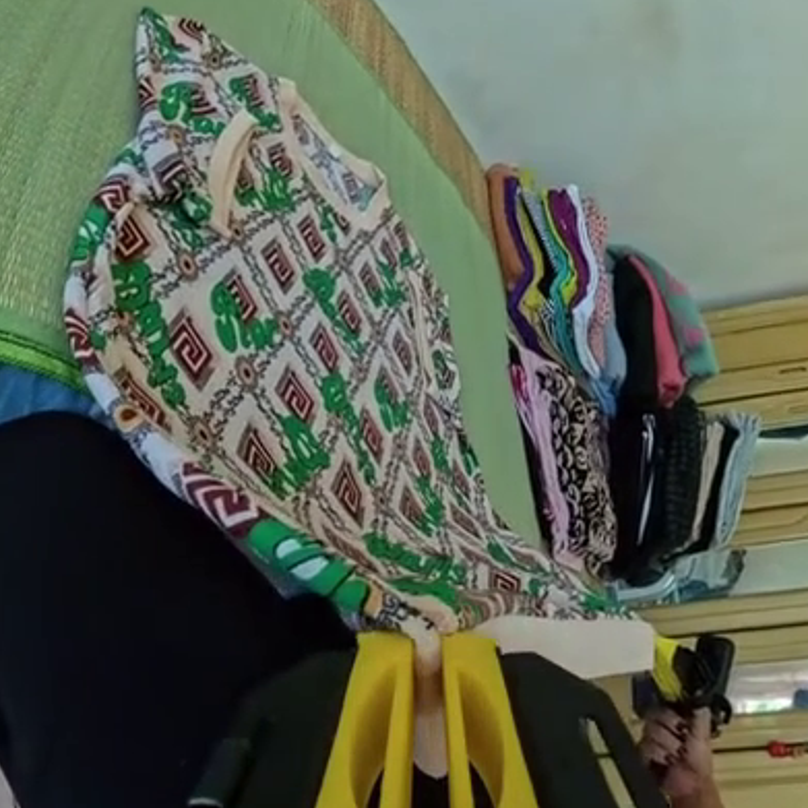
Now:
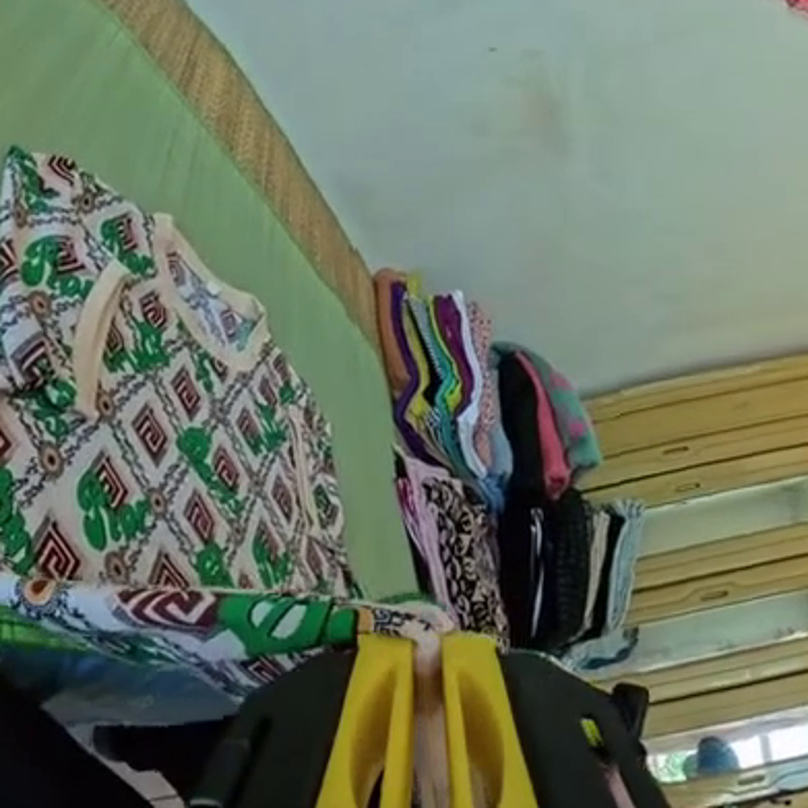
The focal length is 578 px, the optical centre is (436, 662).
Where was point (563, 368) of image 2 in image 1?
[680, 274]
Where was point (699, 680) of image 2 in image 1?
[802, 610]
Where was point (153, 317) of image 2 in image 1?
[280, 166]
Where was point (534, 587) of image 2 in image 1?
[642, 493]
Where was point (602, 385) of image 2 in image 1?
[720, 297]
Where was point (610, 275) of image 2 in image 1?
[729, 183]
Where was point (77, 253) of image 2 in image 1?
[208, 99]
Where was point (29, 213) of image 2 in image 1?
[163, 62]
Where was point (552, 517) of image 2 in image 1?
[665, 424]
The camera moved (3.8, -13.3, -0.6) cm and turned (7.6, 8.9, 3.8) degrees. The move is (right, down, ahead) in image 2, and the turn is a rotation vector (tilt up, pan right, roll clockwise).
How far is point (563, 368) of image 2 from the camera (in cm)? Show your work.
Same point in image 1: (680, 274)
Lens distortion: too large to triangulate
Estimated depth ≈ 345.1 cm
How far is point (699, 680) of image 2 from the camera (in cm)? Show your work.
Same point in image 1: (802, 610)
Lens distortion: too large to triangulate
Estimated depth ≈ 355.5 cm
